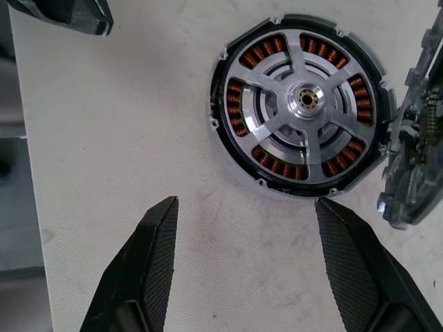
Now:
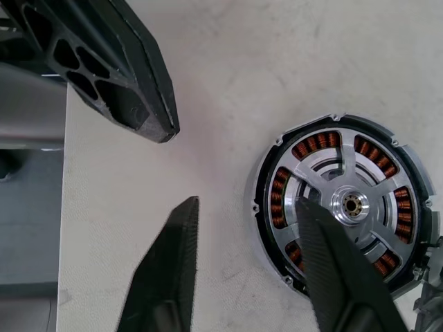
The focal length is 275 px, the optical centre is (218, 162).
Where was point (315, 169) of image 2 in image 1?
[267, 74]
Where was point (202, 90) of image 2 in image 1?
[153, 23]
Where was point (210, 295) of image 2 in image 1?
[189, 215]
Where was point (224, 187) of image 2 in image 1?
[188, 112]
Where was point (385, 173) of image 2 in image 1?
[337, 66]
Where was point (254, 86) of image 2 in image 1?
[205, 11]
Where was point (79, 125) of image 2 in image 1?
[33, 73]
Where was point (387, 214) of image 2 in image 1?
[346, 103]
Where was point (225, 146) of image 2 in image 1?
[184, 73]
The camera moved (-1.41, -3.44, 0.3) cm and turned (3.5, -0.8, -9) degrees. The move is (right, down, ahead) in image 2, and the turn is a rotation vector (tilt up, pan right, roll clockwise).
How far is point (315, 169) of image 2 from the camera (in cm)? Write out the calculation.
In image 1: (267, 74)
Lens distortion: small
Corrected for the turn = (267, 74) rotated by (-3.5, 0.8, 9) degrees = (282, 101)
Parallax in y = 101 - 169 = -68 px
Pixels from centre = 101 - 162 = -61 px
Depth = (focal length * move down - pixels from centre * move ahead) / parallax = (275 * (-3.44) - (-61) * 0.3) / (-68) = (-946 - (-18.3)) / (-68) = -927.7 / (-68) = 13.6 cm
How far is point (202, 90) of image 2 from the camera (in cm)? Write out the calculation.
In image 1: (153, 23)
Lens distortion: small
Corrected for the turn = (153, 23) rotated by (-3.5, 0.8, 9) degrees = (179, 36)
Parallax in y = 36 - 90 = -54 px
Pixels from centre = 36 - 162 = -126 px
Depth = (focal length * move down - pixels from centre * move ahead) / parallax = (275 * (-3.44) - (-126) * 0.3) / (-54) = (-946 - (-37.8)) / (-54) = -908.2 / (-54) = 16.8 cm
